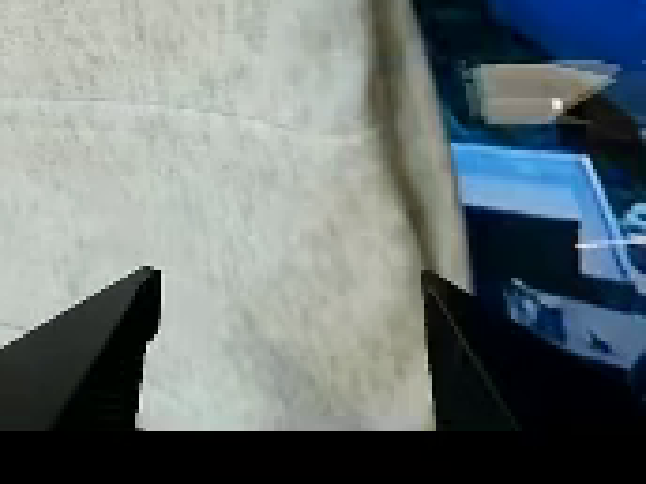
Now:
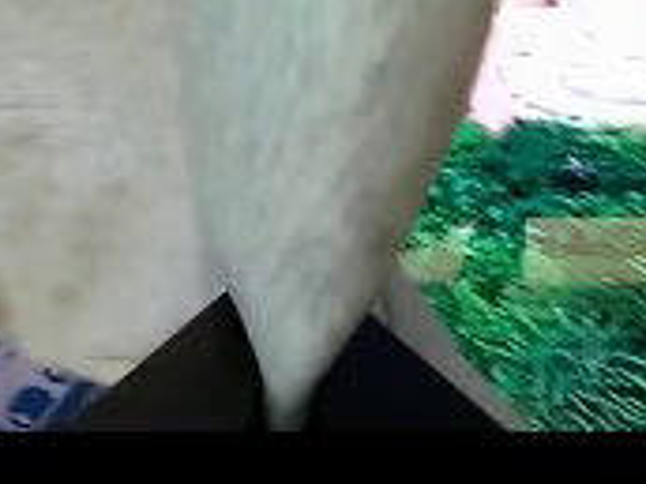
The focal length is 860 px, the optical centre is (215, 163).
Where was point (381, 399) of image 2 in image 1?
on the gripper
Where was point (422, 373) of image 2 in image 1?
on the gripper
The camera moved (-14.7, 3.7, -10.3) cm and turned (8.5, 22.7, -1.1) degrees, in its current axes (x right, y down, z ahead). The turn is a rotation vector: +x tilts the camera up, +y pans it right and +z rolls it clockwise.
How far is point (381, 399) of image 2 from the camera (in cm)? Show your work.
Match in image 1: it moves with the camera, so can't triangulate
Depth ≈ 11.1 cm
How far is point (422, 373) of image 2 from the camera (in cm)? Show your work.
Match in image 1: it moves with the camera, so can't triangulate
Depth ≈ 11.9 cm
